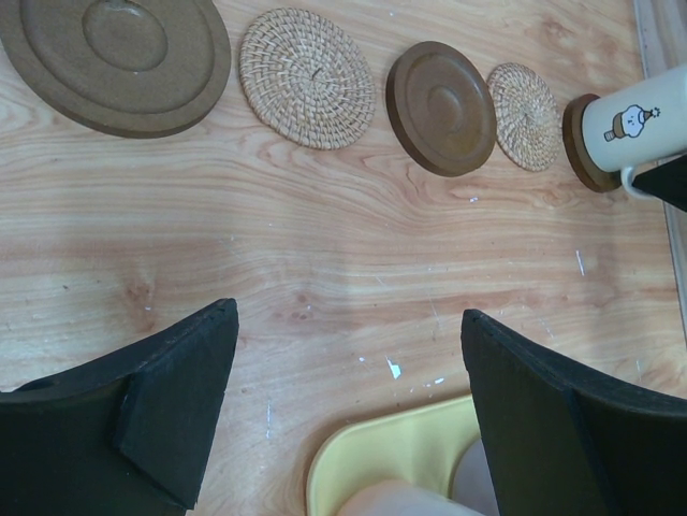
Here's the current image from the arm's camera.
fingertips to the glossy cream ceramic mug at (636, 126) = 39.7cm
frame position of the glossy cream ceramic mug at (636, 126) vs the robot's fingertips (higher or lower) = higher
